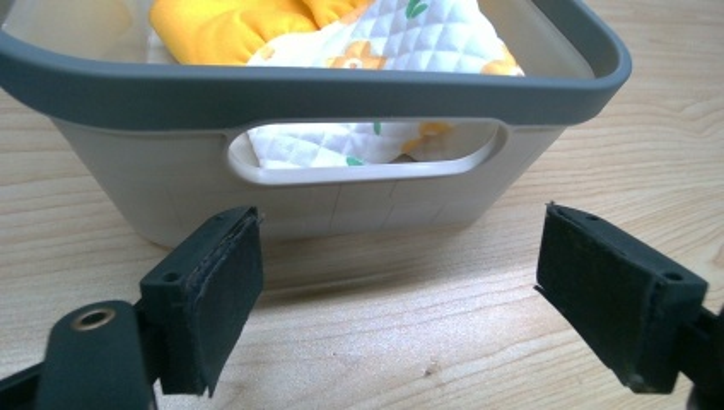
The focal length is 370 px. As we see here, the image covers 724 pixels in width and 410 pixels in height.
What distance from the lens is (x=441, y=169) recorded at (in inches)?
5.11

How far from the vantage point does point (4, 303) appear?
0.126 meters

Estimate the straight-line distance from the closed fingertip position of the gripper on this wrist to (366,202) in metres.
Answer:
0.028

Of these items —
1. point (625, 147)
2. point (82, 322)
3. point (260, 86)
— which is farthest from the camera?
point (625, 147)

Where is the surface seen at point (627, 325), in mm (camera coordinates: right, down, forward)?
(50, 23, 70)

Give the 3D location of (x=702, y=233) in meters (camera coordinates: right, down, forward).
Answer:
(0.203, 0.017, 0.219)

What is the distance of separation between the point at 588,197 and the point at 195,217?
0.211m

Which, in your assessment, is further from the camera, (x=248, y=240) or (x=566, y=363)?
(x=566, y=363)

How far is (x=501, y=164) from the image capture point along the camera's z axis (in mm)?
136

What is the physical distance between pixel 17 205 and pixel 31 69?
0.107 metres

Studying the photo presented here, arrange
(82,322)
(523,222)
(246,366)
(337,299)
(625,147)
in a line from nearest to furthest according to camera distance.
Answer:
(82,322), (246,366), (337,299), (523,222), (625,147)

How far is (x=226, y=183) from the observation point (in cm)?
11.2

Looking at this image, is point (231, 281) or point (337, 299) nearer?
point (231, 281)

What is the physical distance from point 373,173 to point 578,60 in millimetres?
98

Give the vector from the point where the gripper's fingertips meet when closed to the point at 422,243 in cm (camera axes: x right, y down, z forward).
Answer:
(1.9, 1.0, 6.1)

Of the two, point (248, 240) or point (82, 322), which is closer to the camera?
point (82, 322)

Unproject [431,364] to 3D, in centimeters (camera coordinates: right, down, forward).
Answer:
(2.6, 6.1, 14.2)

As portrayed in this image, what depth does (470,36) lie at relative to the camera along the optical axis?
137mm

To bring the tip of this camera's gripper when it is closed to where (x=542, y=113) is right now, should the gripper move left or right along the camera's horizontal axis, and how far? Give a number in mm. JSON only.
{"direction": "right", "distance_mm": 45}

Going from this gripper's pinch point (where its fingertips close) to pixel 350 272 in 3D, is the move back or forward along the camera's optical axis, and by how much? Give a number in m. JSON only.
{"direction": "forward", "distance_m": 0.045}

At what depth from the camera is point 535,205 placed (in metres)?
0.204

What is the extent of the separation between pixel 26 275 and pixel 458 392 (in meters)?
0.163

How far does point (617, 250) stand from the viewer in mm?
73

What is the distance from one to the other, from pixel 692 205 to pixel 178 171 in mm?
291

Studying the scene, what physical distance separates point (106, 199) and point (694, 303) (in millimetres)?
190

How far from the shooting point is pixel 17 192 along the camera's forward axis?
0.150m

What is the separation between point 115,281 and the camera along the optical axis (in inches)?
5.42
